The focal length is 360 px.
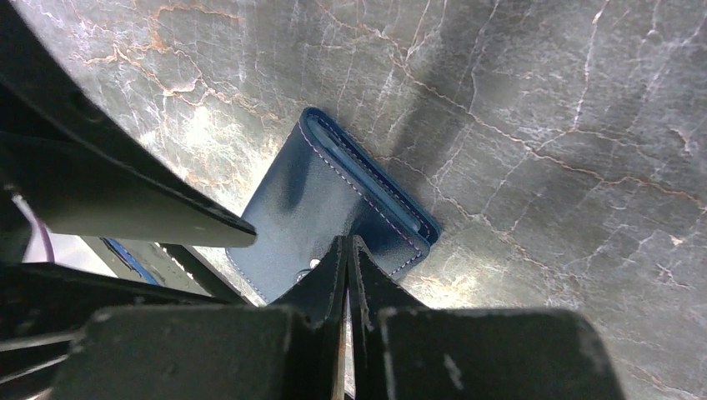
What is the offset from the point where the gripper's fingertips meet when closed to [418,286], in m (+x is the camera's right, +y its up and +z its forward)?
(0.031, -0.021, 0.012)

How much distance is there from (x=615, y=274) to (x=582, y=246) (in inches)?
0.51

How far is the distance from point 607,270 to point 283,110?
138 mm

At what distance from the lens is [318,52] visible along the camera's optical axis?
14.1 cm

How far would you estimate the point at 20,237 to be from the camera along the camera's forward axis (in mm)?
125

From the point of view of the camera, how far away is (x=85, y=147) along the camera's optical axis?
99 millimetres

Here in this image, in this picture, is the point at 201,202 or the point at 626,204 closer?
the point at 626,204

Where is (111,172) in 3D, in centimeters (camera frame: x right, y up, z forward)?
(-7.2, 0.9, 10.7)

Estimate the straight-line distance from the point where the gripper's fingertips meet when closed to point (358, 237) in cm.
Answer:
0.9

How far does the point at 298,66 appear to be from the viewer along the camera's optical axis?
5.87 inches

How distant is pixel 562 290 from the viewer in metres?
0.126

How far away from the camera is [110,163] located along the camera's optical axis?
0.105m

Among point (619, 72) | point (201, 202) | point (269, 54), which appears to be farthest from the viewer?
point (269, 54)

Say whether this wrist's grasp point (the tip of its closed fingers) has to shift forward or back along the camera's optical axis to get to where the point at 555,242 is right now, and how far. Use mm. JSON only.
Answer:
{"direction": "back", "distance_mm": 29}

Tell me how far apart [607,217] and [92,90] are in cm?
31.3

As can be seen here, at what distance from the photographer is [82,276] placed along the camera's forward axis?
0.089 m

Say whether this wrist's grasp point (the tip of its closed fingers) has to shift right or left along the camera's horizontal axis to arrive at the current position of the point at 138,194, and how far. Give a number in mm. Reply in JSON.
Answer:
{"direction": "left", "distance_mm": 68}

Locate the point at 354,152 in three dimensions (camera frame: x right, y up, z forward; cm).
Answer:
(0.1, 2.0, 14.7)

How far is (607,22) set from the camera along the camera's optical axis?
91 millimetres

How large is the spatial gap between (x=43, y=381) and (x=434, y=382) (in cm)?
13.8

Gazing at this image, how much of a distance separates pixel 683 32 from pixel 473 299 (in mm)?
106

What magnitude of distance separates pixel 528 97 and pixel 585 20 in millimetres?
23

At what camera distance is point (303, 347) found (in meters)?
0.042

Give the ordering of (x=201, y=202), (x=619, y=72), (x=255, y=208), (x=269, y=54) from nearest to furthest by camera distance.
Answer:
(x=619, y=72), (x=201, y=202), (x=269, y=54), (x=255, y=208)

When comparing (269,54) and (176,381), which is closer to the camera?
(176,381)

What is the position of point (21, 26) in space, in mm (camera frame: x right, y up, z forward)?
(-81, 43, 88)

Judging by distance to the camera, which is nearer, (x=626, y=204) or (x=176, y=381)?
(x=176, y=381)
